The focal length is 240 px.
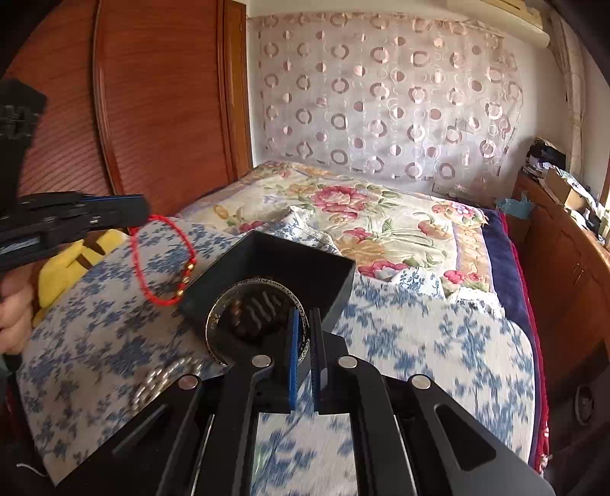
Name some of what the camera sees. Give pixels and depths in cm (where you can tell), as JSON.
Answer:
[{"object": "engraved silver bangle", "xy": [228, 305]}, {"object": "open black square box", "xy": [267, 267], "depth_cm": 28.1}, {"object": "red cord bracelet", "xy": [160, 263]}]

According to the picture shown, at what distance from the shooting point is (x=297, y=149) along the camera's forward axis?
203.6 cm

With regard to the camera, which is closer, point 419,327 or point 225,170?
point 419,327

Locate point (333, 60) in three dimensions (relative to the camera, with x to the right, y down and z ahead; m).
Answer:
(0.237, -1.597, 1.398)

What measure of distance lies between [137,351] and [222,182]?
1232 millimetres

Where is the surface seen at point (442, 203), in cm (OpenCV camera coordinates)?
(73.3, -28.5, 106.5)

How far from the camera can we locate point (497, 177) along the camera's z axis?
134.6cm

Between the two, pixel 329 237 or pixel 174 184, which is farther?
pixel 174 184

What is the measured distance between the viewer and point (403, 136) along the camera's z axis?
62.53 inches

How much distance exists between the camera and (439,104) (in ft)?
4.23

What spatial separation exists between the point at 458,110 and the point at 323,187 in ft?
4.32

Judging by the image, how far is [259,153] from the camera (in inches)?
86.80

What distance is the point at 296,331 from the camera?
10.0 centimetres

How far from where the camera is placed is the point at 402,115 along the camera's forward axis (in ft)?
4.88

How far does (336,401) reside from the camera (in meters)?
0.07

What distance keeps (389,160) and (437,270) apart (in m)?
1.39

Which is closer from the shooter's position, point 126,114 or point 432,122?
point 126,114

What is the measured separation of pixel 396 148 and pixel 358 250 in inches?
54.37
